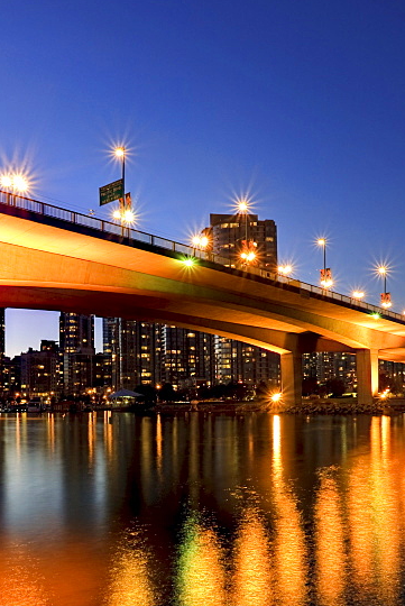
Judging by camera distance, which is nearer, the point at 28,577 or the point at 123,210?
the point at 28,577

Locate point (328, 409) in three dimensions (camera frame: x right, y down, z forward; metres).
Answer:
(15.77, 13.32, 75.22)

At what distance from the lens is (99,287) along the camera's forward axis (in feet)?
156

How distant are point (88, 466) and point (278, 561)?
42.0 feet

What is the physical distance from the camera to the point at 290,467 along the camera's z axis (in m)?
17.7

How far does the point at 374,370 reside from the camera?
80013 mm

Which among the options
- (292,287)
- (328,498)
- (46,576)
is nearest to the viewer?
(46,576)

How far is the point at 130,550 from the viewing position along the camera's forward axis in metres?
7.82

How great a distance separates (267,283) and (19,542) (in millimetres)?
48680

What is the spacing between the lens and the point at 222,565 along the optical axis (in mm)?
7025

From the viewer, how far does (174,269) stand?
164 ft

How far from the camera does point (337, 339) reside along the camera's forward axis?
75114 mm

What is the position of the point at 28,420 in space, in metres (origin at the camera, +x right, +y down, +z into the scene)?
(-19.09, 12.82, 64.79)

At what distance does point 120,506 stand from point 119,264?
36647 mm

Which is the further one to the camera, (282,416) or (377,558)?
(282,416)

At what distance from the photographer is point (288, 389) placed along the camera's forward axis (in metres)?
74.4

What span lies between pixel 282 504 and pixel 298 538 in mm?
2813

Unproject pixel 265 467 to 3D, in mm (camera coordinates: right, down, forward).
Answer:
(1903, 4934, 17745)

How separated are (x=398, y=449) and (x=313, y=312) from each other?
4564cm

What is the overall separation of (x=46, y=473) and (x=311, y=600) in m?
12.9

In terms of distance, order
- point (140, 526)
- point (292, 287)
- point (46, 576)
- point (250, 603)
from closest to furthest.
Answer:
point (250, 603)
point (46, 576)
point (140, 526)
point (292, 287)

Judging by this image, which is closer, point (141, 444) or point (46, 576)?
point (46, 576)

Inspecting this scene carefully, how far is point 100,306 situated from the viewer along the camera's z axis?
57791 millimetres
